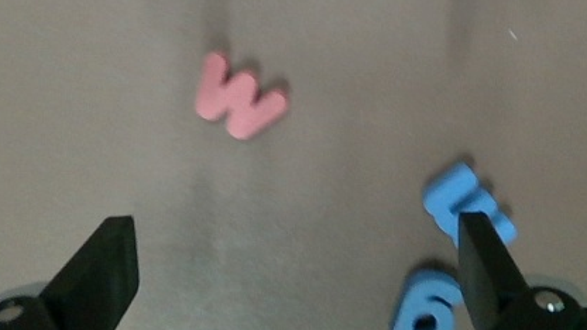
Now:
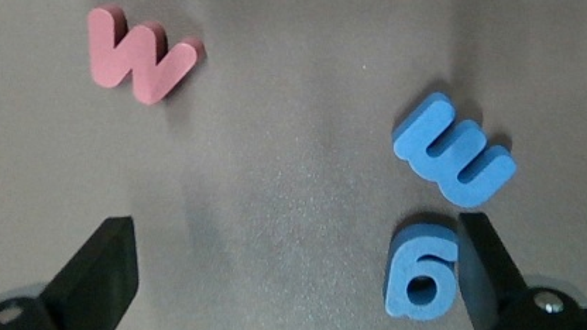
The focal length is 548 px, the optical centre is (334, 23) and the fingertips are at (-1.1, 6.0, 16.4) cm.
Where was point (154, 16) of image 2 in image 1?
[254, 67]
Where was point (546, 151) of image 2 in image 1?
[540, 223]
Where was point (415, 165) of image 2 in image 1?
[438, 219]
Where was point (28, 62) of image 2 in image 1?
[140, 88]
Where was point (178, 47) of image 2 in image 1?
[272, 95]
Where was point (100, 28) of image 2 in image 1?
[211, 69]
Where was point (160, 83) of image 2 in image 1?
[250, 123]
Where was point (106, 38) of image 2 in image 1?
[214, 79]
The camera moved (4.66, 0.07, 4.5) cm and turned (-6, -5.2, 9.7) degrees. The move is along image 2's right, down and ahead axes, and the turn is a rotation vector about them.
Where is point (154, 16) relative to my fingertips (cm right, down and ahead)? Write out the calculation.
Same point in image 1: (254, 67)
Lens distortion: small
Without the rotation = (254, 67) rotated by (6, 5.2, -9.7) degrees = (308, 18)
Shift in x = 308 - 154 = 154 px
Pixels from centre = 308 - 334 = -26 px
Depth = (focal length * move right - pixels from centre * move ahead) / shift = (548 * 4.66 - (-26) * 4.5) / 154 = (2553.68 - (-117)) / 154 = 2670.68 / 154 = 17.3 cm
Right of the camera = (x - centre x) * depth / focal length = (154 - 334) * 17.3 / 548 = -5.7 cm
Down from the camera = (y - centre y) * depth / focal length = (16 - 23) * 17.3 / 548 = -0.2 cm
Offset = (right, down, depth) - fingertips = (-5.7, -0.2, 17.3) - (-1.1, 6.0, 16.4) = (-4.6, -6.2, 0.9) cm
Would the fingertips close on that exact spot? no
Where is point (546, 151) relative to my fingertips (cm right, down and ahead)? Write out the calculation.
Same point in image 1: (540, 223)
Lens distortion: small
Without the rotation = (540, 223) rotated by (6, 5.2, -9.7) degrees = (619, 125)
Shift in x = 619 - 546 = 73 px
Pixels from centre = 619 - 334 = 285 px
Depth = (focal length * move right - pixels from centre * move ahead) / shift = (548 * 4.66 - 285 * 4.5) / 73 = (2553.68 - 1282.5) / 73 = 1271.18 / 73 = 17.4 cm
Right of the camera = (x - centre x) * depth / focal length = (546 - 334) * 17.4 / 548 = 6.7 cm
Down from the camera = (y - centre y) * depth / focal length = (151 - 23) * 17.4 / 548 = 4.1 cm
Offset = (right, down, depth) - fingertips = (6.7, 4.1, 17.4) - (-1.1, 6.0, 16.4) = (7.8, -1.9, 1.0) cm
Would the fingertips close on that exact spot? no
